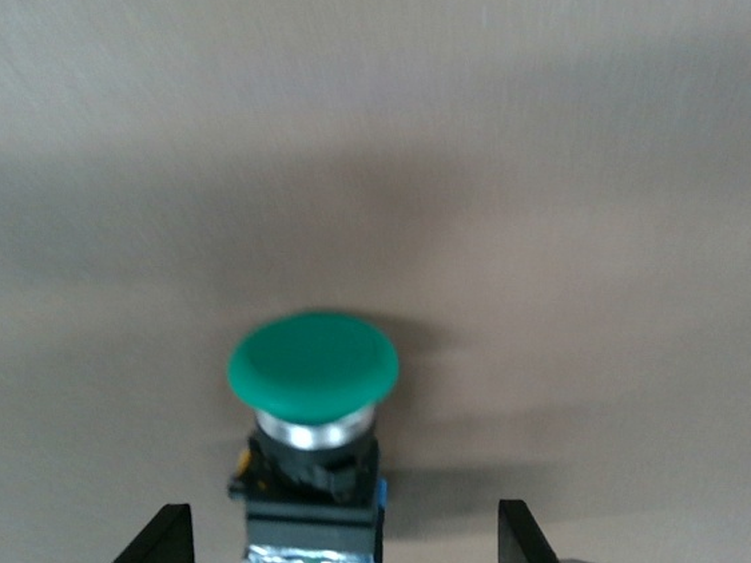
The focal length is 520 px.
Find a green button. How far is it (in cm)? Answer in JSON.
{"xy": [306, 368], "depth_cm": 11.7}
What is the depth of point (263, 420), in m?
0.117
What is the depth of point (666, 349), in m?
0.137
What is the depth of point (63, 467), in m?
0.159
